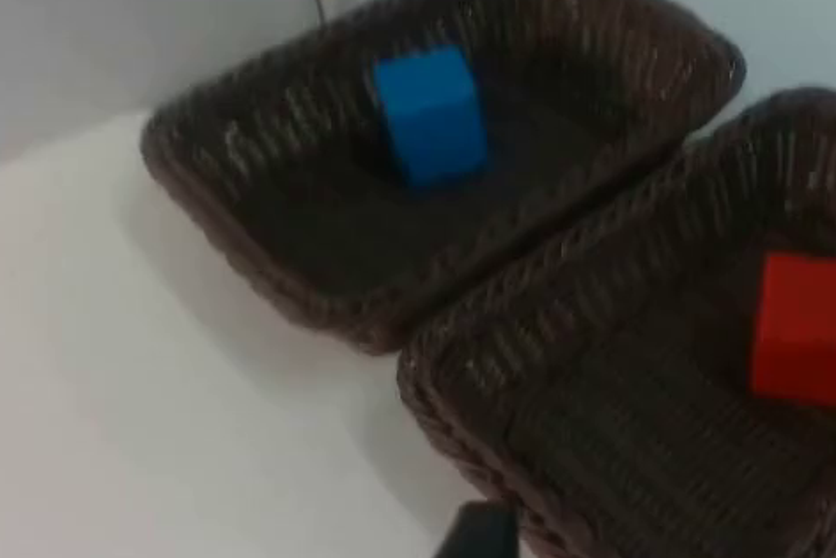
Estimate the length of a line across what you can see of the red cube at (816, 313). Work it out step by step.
Physical size: about 6.8 cm
Opposite edges: (805, 401), (823, 259)
Size in the image = sqrt((823 - 805)^2 + (401 - 259)^2) = 143 px
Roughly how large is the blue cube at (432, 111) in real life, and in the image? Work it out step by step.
Physical size: about 6.8 cm
Opposite edges: (418, 56), (449, 177)
Size in the image = sqrt((449 - 418)^2 + (177 - 56)^2) = 125 px
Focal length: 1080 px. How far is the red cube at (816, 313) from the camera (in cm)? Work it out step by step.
Distance from the camera = focal length * physical size / size in the image = 1080 * 6.8 / 143 = 51.4 cm
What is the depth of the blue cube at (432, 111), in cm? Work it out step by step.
Distance from the camera = focal length * physical size / size in the image = 1080 * 6.8 / 125 = 58.8 cm
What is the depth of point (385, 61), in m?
0.636
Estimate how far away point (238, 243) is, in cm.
51.0
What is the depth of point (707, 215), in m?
0.569
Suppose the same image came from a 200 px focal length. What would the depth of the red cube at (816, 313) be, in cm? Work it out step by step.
Distance from the camera = focal length * physical size / size in the image = 200 * 6.8 / 143 = 9.5 cm
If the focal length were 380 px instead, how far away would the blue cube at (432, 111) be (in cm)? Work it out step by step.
Distance from the camera = focal length * physical size / size in the image = 380 * 6.8 / 125 = 20.7 cm
